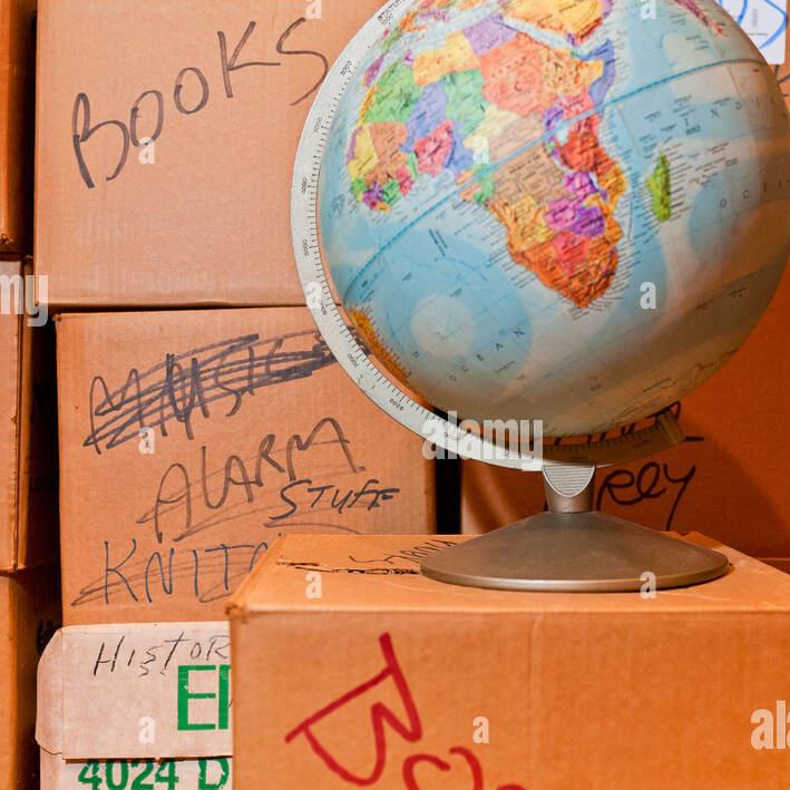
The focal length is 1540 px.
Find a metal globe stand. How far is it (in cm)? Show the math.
Position in the image: (576, 549)
Edges: (425, 559), (725, 559)
Size in the image = 725 - 425 = 300 px
Real size ≈ 19.3 cm
Depth = focal length * real size / size in the image = 1540 * 19.3 / 300 = 99.1 cm
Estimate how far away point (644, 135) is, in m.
0.873
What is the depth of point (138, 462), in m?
1.267
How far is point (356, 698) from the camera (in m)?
0.899
